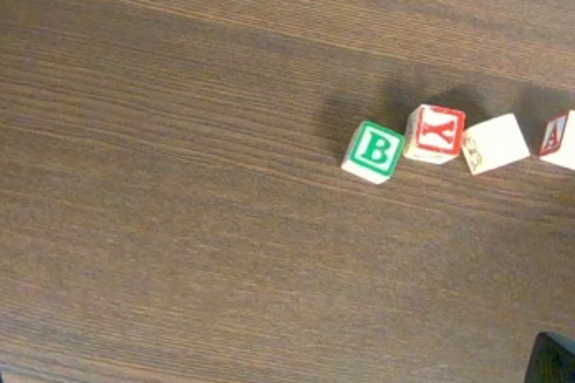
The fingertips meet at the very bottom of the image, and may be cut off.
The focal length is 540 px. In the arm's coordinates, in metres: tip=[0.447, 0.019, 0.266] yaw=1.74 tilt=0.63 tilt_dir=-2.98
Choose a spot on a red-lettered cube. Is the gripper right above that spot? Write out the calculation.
Red-lettered cube: at (434, 123)
Going straight down, the gripper lands at: (262, 295)
Gap right in the image ≈ 0.111 m
Gap up in the image ≈ 0.113 m
Image right, in the arm's axes = (cos(yaw), sin(yaw)) = (cos(1.74), sin(1.74)) = (-0.168, 0.986)
Image up, in the arm's axes = (-sin(yaw), cos(yaw)) = (-0.986, -0.168)
Move = gap right × image right + gap up × image up = 0.111 × (-0.168, 0.986) + 0.113 × (-0.986, -0.168) = (-0.130, 0.090) m
Target = tip + move = (0.447, 0.019) + (-0.130, 0.090) = (0.317, 0.109) m
Distance to move = √((-0.130)² + 0.090²) = 0.158 m
Lined up (within 0.02 m)? 0.158 ≥ 0.02, so no
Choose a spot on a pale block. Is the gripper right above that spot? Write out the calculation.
Pale block: at (492, 140)
Going straight down, the gripper lands at: (262, 295)
Gap right in the image ≈ 0.149 m
Gap up in the image ≈ 0.102 m
Image right, in the arm's axes = (cos(yaw), sin(yaw)) = (cos(1.74), sin(1.74)) = (-0.168, 0.986)
Image up, in the arm's axes = (-sin(yaw), cos(yaw)) = (-0.986, -0.168)
Move = gap right × image right + gap up × image up = 0.149 × (-0.168, 0.986) + 0.102 × (-0.986, -0.168) = (-0.126, 0.130) m
Target = tip + move = (0.447, 0.019) + (-0.126, 0.130) = (0.321, 0.149) m
Distance to move = √((-0.126)² + 0.130²) = 0.181 m
Lined up (within 0.02 m)? 0.181 ≥ 0.02, so no
